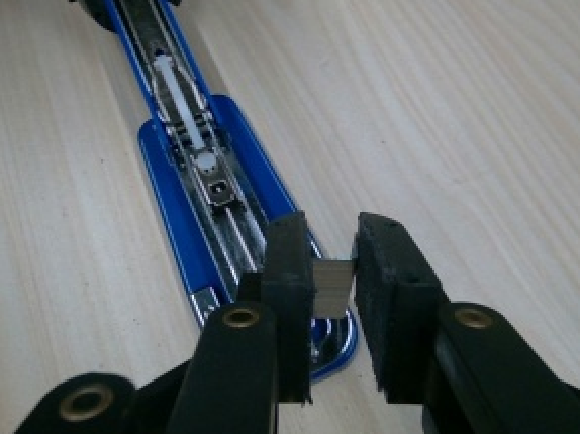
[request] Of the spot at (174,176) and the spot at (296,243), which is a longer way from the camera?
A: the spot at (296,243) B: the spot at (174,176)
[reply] B
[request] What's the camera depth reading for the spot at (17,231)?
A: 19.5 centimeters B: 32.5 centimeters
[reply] A
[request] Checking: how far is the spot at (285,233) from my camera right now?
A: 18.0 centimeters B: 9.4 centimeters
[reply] B
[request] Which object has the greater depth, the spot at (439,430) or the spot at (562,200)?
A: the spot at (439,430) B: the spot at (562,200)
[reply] B
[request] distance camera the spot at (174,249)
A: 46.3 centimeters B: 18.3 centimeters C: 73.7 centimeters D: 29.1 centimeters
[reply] B
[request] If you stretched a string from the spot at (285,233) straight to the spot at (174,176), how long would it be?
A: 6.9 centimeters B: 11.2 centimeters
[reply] B
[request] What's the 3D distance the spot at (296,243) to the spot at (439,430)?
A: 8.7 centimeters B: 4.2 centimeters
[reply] B
